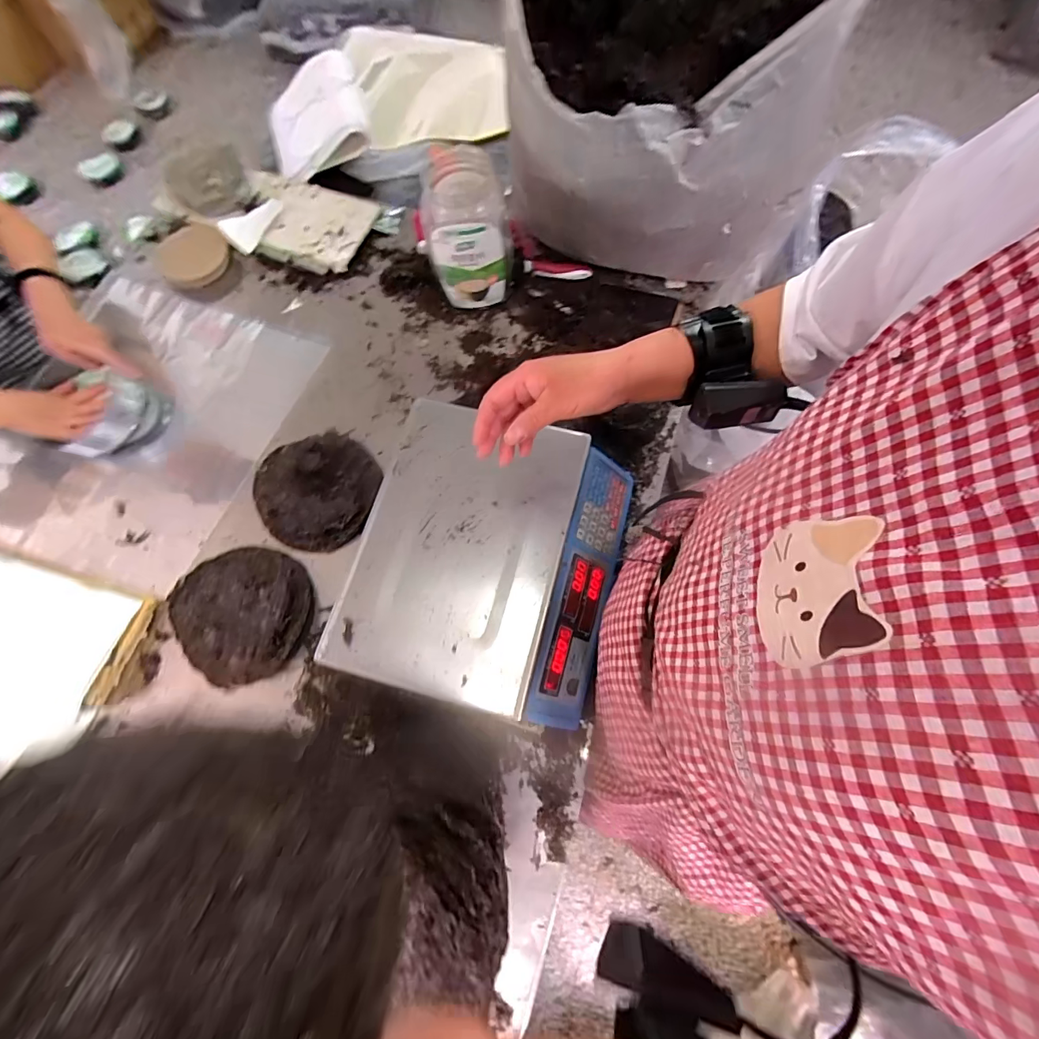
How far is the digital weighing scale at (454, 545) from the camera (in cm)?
52.9
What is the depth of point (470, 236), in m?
0.686
